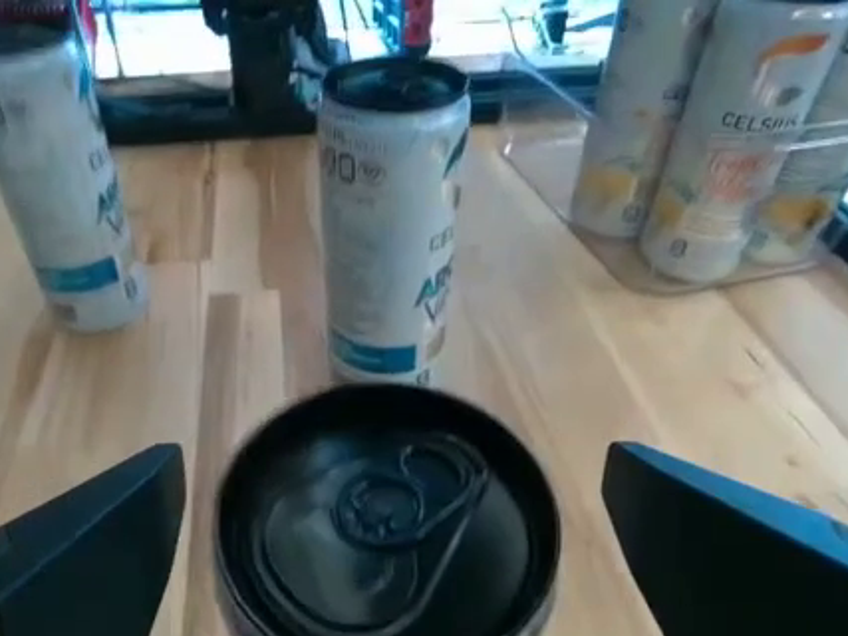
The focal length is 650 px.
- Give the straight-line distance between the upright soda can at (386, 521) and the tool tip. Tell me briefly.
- My estimate: 1.3 centimetres.
